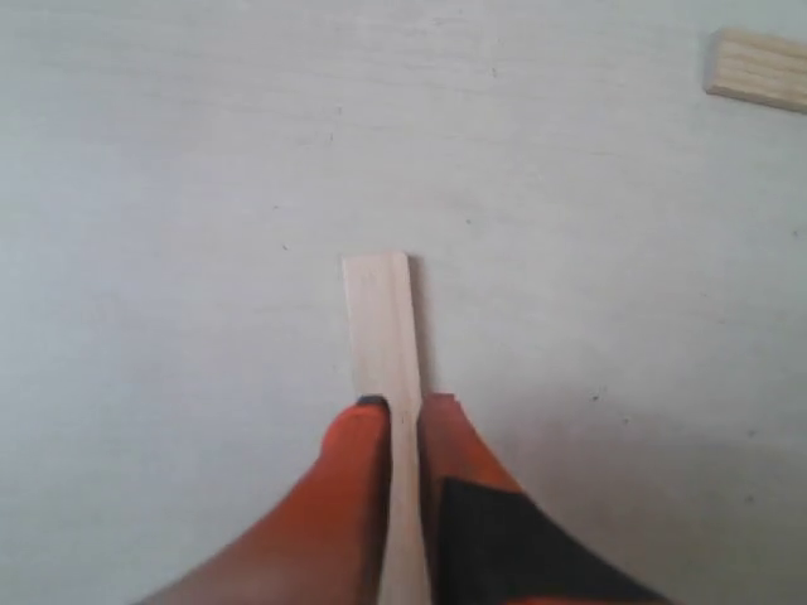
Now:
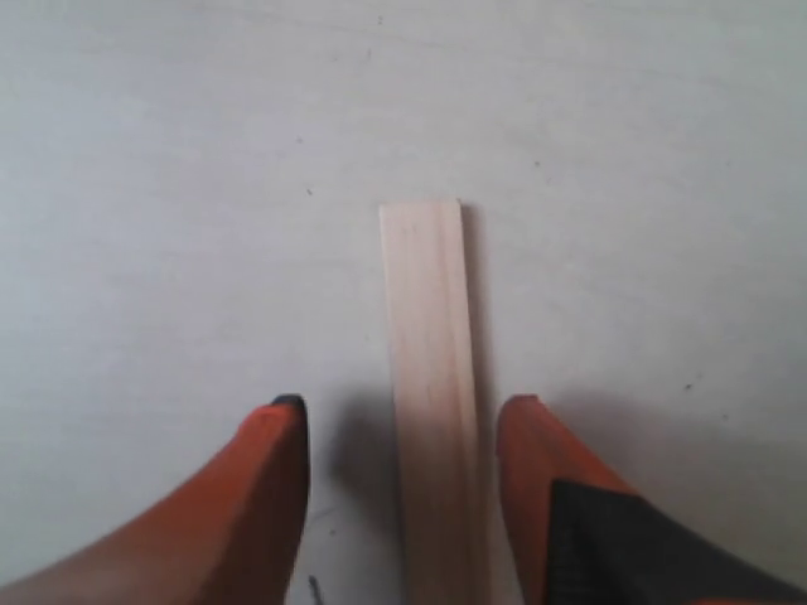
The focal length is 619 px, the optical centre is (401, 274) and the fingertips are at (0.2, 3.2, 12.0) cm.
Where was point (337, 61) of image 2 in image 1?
[304, 143]
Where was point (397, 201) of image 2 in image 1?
[356, 253]
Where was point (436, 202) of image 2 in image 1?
[388, 254]
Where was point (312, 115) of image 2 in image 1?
[283, 186]
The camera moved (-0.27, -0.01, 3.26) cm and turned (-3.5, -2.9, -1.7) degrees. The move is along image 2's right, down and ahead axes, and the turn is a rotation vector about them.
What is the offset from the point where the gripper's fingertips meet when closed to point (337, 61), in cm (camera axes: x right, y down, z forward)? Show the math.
Match in image 1: (304, 143)
Lens distortion: small
With the camera's turn undone = (304, 143) rotated by (3.5, 2.9, 1.7) degrees = (339, 102)
Disparity in y = 102 - 61 = 41 px
Pixels from centre = 102 - 274 = -172 px
Depth = (focal length × move down - pixels from centre × move ahead) / disparity = (619 × (-0.01) - (-172) × 3.26) / 41 = (-6.19 - (-560.72)) / 41 = 554.53 / 41 = 13.5 cm
Right of the camera = (x - centre x) × depth / focal length = (337 - 401) × 13.5 / 619 = -1.4 cm
Down from the camera = (y - centre y) × depth / focal length = (61 - 274) × 13.5 / 619 = -4.6 cm
Offset = (right, down, depth) - fingertips = (-1.4, -4.6, 13.5) - (0.2, 3.2, 12.0) = (-1.6, -7.8, 1.5) cm
Between the fingers? no
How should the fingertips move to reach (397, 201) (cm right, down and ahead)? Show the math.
Match in image 1: (356, 253)
Lens distortion: small
With the camera's turn undone = (356, 253) rotated by (3.5, 2.9, 1.7) degrees = (389, 214)
Disparity in y = 214 - 201 = 13 px
Pixels from centre = 214 - 274 = -60 px
Depth = (focal length × move down - pixels from centre × move ahead) / disparity = (619 × (-0.01) - (-60) × 3.26) / 13 = (-6.19 - (-195.6)) / 13 = 189.41 / 13 = 14.6 cm
Right of the camera = (x - centre x) × depth / focal length = (397 - 401) × 14.6 / 619 = -0.1 cm
Down from the camera = (y - centre y) × depth / focal length = (201 - 274) × 14.6 / 619 = -1.7 cm
Offset = (right, down, depth) - fingertips = (-0.1, -1.7, 14.6) - (0.2, 3.2, 12.0) = (-0.3, -4.9, 2.6) cm
Between the fingers? no
